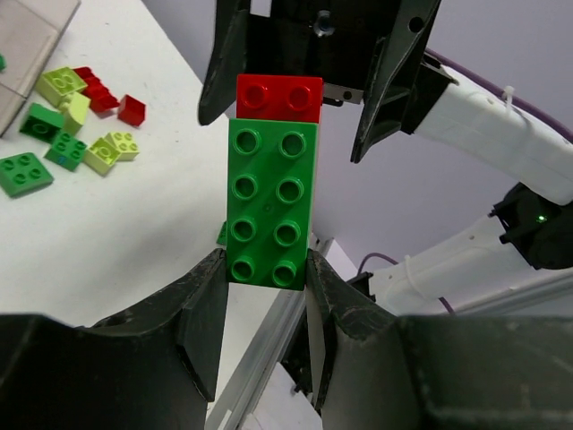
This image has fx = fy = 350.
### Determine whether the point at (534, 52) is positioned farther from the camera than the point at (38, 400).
Yes

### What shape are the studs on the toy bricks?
The studs are round.

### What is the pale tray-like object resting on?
The white table

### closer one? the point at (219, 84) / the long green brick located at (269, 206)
The long green brick located at (269, 206)

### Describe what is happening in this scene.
A black gripper holds toy bricks up above a white table, and a second black gripper on a white robot arm is close to their other end. More toy bricks are scattered on the table, near a pale tray-like object at the edge of the view.

